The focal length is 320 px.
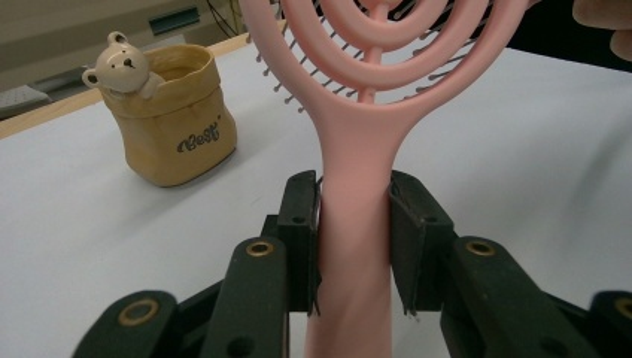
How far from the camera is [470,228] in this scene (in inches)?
7.90

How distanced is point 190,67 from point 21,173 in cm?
16.8

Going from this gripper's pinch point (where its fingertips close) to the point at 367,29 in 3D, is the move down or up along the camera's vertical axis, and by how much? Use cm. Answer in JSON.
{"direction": "up", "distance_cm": 4.6}

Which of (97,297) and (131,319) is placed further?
(97,297)

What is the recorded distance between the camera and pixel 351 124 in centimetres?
8.4

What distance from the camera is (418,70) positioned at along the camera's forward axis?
8.4 cm

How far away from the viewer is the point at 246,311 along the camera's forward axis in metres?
0.054

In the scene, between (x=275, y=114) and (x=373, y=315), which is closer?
(x=373, y=315)

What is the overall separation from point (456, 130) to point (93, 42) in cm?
140.0

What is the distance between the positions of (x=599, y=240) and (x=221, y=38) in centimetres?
161.2

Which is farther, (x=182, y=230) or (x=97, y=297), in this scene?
(x=182, y=230)

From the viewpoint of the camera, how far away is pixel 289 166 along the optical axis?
254 mm

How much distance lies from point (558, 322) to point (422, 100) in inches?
2.19

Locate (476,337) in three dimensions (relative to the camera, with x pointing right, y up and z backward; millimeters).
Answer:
(32, -32, -65)

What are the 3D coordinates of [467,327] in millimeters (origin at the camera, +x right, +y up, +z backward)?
(31, -31, -66)

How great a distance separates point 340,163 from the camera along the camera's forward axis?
0.086 m

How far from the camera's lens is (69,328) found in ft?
0.555

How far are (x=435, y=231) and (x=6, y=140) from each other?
39.9 cm

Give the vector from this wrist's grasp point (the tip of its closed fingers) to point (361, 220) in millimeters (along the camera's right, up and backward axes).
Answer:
(3, -4, 25)

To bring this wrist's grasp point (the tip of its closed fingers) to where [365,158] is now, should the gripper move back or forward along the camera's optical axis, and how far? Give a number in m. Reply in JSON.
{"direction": "back", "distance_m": 0.029}

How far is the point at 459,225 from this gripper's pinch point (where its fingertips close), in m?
0.122

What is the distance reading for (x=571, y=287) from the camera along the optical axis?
0.554ft

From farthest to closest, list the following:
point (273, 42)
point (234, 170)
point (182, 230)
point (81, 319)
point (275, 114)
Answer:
point (275, 114), point (234, 170), point (182, 230), point (81, 319), point (273, 42)

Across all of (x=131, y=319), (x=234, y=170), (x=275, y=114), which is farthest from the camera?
(x=275, y=114)

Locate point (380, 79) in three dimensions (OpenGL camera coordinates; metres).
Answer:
(0.017, 0.026, -0.083)

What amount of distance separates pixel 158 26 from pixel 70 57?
340mm

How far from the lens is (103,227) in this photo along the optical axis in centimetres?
21.9
